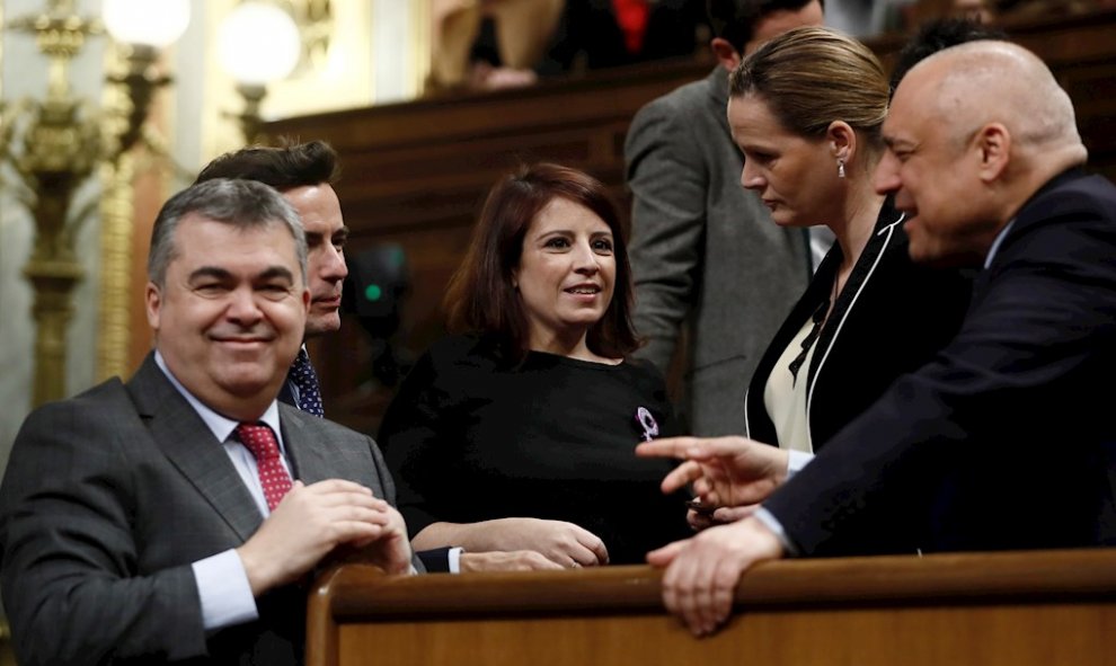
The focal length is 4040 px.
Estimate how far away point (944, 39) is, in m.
7.391
